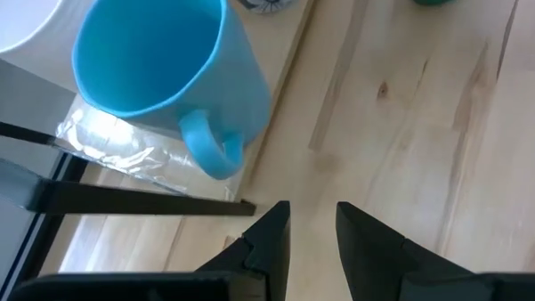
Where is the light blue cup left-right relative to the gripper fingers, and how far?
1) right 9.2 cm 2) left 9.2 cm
2) left 9.2 cm
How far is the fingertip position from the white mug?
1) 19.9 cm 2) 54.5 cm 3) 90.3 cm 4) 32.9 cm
1) 19.9 cm
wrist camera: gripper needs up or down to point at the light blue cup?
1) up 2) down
1) up
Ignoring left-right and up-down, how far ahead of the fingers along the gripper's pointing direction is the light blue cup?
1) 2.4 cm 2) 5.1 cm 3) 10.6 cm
3) 10.6 cm
